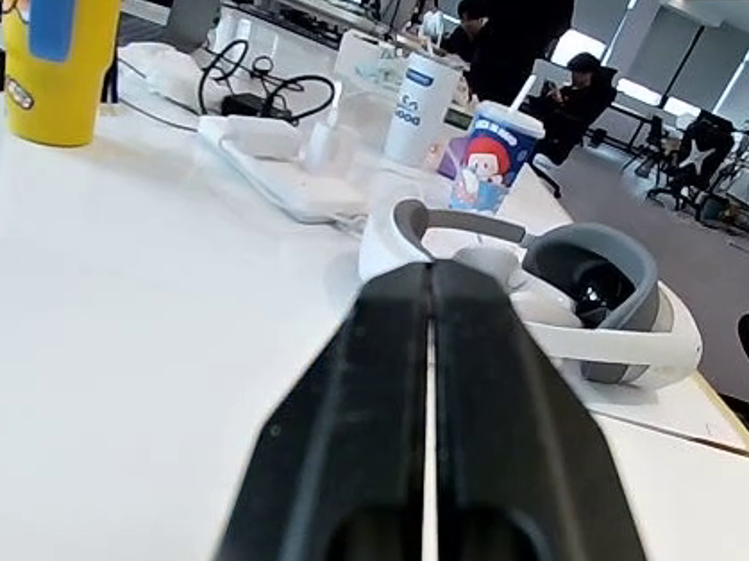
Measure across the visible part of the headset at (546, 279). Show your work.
Real size ≈ 27.9 cm
Endpoints: (389, 209), (702, 349)
Size in the image = √((702 - 389)² + (349 - 209)²) = 343 px
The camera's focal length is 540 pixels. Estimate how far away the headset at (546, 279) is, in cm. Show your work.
Distance = focal length · real size / size in the image = 540 · 27.9 / 343 = 43.9 cm
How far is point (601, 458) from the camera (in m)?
0.061
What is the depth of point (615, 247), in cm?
50.2
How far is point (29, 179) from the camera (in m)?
0.422
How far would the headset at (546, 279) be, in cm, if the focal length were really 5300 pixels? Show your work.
Distance = focal length · real size / size in the image = 5300 · 27.9 / 343 = 431.1 cm
